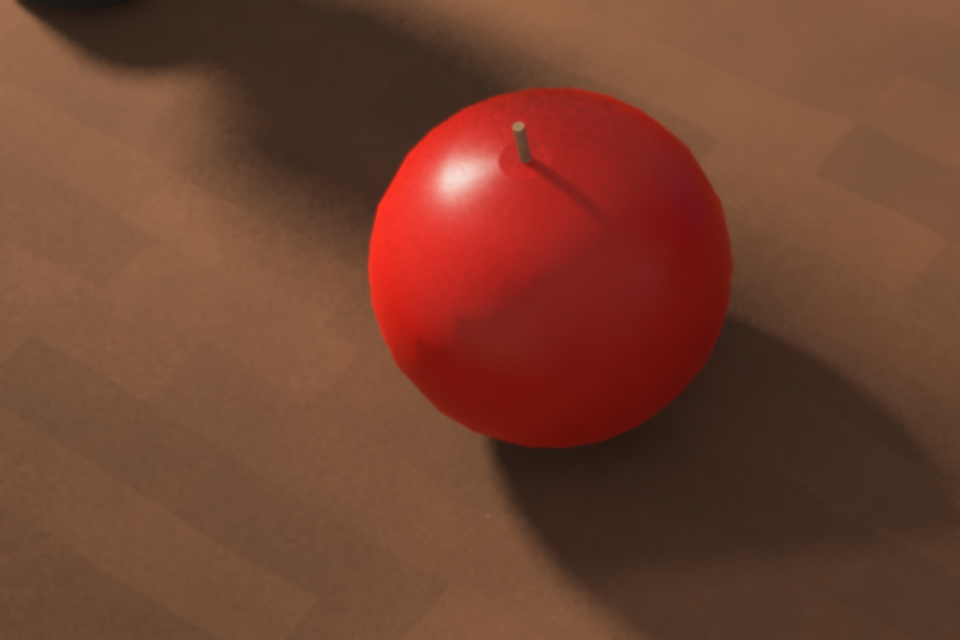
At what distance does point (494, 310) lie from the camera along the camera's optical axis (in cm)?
48.4

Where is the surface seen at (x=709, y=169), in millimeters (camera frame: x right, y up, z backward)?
(57, 37, -578)

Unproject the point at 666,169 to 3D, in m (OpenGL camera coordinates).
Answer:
(0.039, 0.032, -0.497)

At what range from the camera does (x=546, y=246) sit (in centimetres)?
48.2

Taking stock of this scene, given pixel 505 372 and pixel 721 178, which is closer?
pixel 505 372

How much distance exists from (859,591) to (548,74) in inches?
6.80

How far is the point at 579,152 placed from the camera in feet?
1.613

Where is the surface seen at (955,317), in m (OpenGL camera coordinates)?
(0.109, 0.001, -0.540)

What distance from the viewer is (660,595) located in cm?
50.8

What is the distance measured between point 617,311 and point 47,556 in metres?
0.151

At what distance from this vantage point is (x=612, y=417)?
0.501 meters

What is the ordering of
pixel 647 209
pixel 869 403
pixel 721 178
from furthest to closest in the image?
pixel 721 178 → pixel 869 403 → pixel 647 209

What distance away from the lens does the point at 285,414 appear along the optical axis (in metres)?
0.554

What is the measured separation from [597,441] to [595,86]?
0.396ft

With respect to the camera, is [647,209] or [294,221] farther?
[294,221]

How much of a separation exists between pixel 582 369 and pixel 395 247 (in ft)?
0.159

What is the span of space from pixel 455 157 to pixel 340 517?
9.1 cm

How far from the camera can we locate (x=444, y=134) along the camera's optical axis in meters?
0.507

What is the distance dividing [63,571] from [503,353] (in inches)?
4.85

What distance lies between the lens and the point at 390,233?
502mm

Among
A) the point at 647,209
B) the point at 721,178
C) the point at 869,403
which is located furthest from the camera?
the point at 721,178

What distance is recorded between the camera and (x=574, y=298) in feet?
1.581
